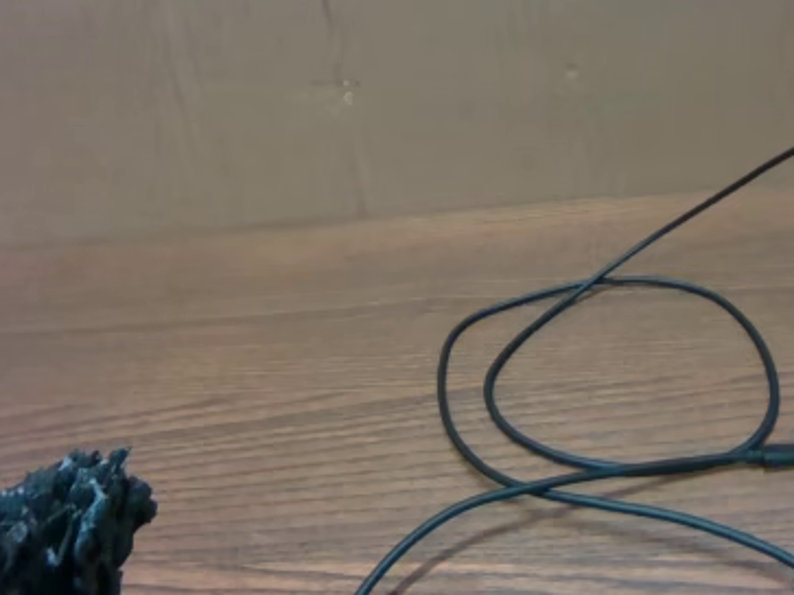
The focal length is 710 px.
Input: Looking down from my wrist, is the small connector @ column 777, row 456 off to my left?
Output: No.
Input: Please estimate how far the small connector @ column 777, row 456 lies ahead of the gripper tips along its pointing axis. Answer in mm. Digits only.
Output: 187
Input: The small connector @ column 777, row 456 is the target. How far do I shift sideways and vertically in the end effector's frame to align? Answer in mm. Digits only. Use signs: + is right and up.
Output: 139, -161
